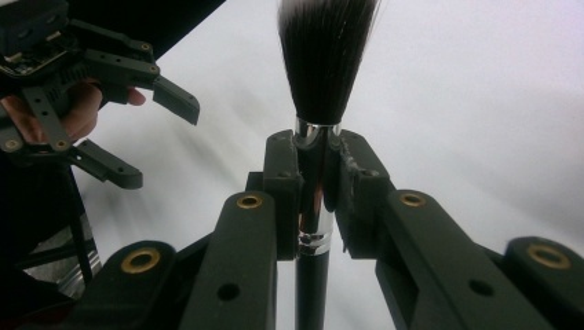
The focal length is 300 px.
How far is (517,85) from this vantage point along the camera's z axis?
0.692 feet

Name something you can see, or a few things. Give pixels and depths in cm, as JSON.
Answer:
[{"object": "brush", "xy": [324, 62], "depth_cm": 7.4}]

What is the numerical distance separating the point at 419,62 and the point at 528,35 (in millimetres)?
78

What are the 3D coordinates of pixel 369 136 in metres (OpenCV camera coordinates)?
(0.062, -0.022, 0.238)

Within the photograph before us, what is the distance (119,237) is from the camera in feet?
0.97

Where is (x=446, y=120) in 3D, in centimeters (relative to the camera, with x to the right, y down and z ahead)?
(11.4, -3.3, 21.9)

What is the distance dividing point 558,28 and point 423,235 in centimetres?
26.2

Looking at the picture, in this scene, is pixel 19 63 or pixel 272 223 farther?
pixel 19 63

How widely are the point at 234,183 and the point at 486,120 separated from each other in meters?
0.20

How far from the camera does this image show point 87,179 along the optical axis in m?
0.37

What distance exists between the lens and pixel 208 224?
25.7 cm

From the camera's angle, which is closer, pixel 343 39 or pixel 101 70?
pixel 343 39

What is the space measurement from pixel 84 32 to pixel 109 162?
10.5 centimetres

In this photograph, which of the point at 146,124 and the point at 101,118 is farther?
the point at 101,118

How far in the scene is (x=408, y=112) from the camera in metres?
0.24

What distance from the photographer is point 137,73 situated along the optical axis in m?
0.22

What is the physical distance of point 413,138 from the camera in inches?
8.74

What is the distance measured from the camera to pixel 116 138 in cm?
39.2
